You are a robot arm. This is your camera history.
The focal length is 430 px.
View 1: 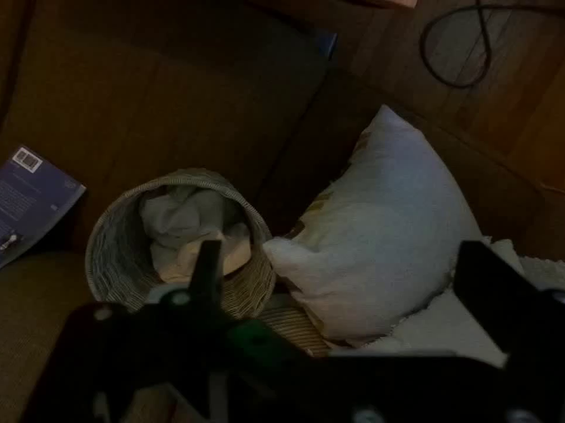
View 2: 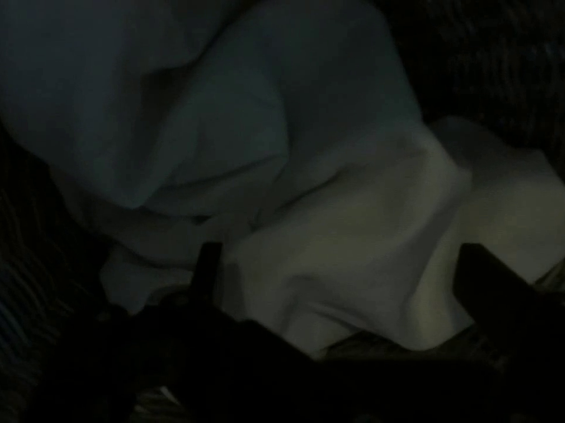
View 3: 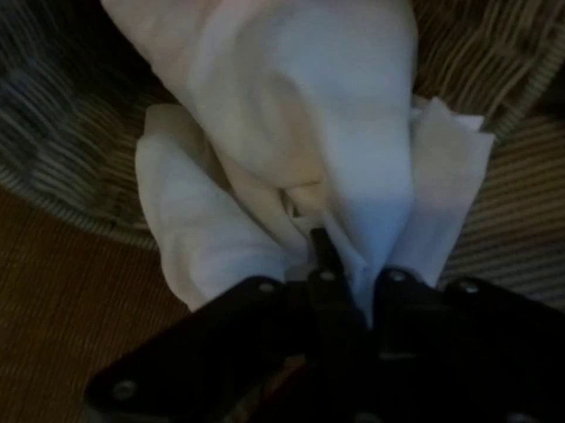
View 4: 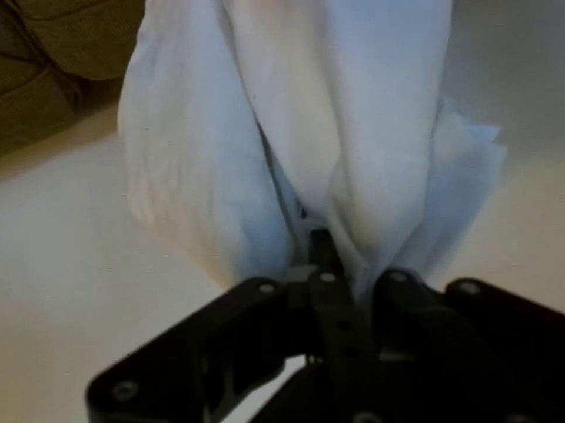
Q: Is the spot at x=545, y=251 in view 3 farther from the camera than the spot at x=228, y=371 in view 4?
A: Yep.
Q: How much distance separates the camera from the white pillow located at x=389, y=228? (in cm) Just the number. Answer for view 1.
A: 66.1
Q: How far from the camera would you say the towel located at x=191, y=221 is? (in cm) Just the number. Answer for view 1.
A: 77.1
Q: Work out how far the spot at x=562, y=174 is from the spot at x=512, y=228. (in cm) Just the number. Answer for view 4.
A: 6.8
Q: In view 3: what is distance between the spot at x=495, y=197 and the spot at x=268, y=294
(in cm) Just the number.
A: 22.4
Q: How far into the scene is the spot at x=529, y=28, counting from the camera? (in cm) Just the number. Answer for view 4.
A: 46.3
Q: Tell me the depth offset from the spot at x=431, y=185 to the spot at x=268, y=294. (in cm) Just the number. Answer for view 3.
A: -5.0
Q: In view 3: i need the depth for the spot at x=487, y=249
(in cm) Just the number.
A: 27.9
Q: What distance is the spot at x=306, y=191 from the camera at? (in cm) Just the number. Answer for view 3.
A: 16.4
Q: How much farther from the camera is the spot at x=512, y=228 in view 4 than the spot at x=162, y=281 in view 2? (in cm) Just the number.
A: 23.4
